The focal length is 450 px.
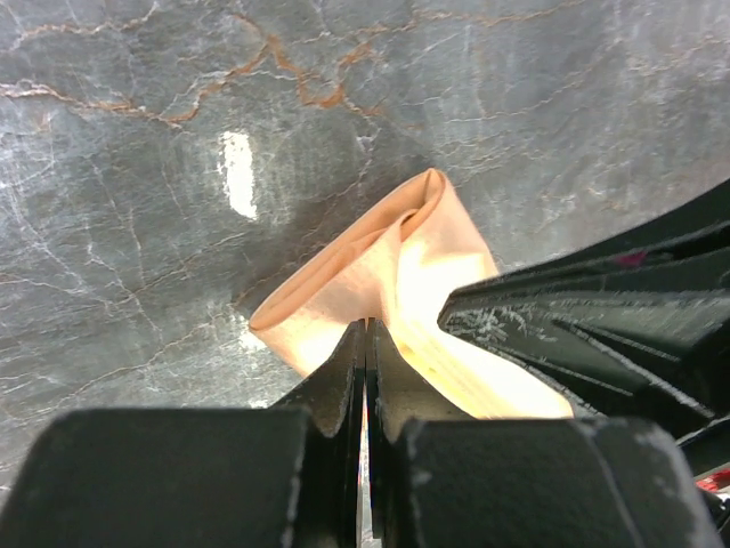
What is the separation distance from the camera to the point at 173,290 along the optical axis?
145 millimetres

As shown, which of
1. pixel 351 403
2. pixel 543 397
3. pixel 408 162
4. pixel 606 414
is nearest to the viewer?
pixel 351 403

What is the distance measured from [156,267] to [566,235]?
0.207 metres

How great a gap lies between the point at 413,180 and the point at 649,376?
4.07 inches

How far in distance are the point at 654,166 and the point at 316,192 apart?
224 mm

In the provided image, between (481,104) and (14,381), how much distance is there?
0.622 feet

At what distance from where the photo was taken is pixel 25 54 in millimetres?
106

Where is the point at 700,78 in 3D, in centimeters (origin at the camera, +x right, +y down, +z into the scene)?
(19.4, -11.6, 26.0)

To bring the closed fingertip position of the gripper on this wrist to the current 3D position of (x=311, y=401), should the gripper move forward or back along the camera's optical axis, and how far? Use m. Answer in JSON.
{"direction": "back", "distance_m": 0.065}

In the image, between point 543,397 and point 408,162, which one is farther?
point 543,397

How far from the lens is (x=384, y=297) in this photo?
0.520 ft

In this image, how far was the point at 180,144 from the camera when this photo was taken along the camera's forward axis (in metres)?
0.131

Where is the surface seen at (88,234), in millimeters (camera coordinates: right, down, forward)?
(-81, -12, 127)

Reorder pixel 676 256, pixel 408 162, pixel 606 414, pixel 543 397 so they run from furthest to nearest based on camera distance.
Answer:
1. pixel 543 397
2. pixel 408 162
3. pixel 606 414
4. pixel 676 256

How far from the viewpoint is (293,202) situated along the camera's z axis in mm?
156

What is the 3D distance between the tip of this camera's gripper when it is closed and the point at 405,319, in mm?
30

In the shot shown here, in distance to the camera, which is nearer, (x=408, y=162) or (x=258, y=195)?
(x=258, y=195)

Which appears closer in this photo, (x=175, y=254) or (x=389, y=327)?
(x=175, y=254)

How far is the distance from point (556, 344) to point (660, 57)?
190 mm

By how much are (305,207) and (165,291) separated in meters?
0.054

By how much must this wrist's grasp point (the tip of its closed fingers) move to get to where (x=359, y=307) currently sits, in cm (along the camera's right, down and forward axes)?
(-0.2, -0.7, 0.8)

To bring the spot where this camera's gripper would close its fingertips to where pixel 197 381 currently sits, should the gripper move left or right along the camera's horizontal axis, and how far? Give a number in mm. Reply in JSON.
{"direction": "left", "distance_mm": 62}

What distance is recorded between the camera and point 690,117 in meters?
0.270

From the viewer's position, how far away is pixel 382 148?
0.167 meters

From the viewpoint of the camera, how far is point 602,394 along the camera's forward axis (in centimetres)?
14.8

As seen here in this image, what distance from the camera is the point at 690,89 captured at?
259 mm

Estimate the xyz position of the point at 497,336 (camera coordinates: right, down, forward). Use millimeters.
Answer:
(42, 20, 148)
